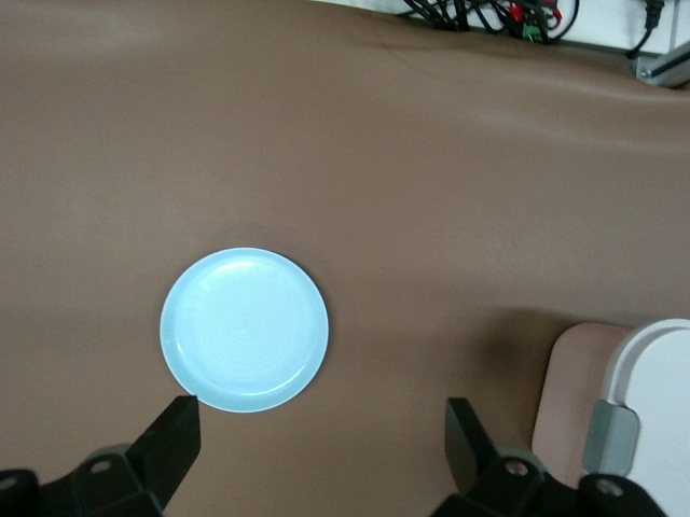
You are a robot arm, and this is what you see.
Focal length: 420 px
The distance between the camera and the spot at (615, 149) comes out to 518mm.
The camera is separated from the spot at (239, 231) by 483mm.
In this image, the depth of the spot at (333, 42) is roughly 488mm.
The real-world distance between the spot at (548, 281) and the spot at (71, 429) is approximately 587mm.
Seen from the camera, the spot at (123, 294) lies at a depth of 473mm.
